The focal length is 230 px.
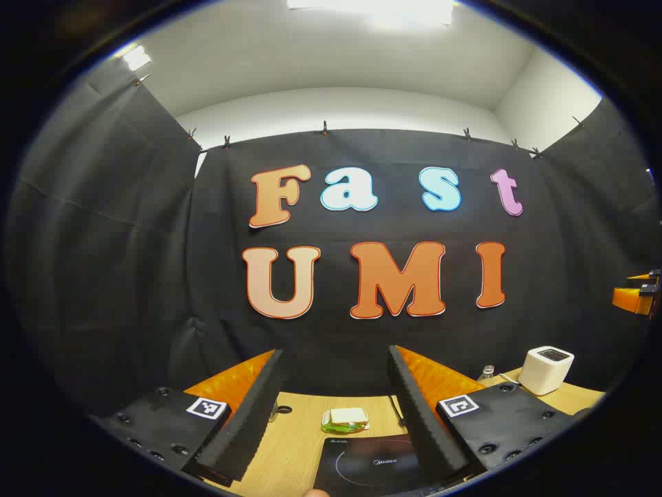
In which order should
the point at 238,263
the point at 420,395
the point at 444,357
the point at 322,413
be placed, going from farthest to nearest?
the point at 238,263 → the point at 444,357 → the point at 322,413 → the point at 420,395

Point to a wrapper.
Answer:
(345,420)

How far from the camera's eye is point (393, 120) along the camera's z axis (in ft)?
5.451

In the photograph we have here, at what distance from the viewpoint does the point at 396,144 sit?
2.976ft

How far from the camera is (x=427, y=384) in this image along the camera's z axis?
0.284 ft

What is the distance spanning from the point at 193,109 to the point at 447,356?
3967mm

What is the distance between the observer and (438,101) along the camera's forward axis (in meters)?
1.712

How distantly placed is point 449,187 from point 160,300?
4.035 feet

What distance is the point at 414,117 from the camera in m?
1.650

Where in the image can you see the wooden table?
[295, 442]

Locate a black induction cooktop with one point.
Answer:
(371, 464)

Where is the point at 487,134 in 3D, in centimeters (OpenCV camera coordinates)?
(161.7, -133.9, 155.0)

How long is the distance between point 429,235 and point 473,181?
0.394 meters

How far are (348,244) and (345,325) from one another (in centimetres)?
33.6

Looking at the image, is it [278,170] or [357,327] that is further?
[278,170]

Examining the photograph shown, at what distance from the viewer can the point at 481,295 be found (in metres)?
0.679

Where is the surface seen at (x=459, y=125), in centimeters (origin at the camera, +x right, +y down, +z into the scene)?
(128.2, -138.9, 159.1)

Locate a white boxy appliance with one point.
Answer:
(545, 370)

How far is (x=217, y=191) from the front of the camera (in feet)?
3.063

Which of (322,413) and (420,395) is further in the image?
(322,413)

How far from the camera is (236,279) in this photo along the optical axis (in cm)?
83.8
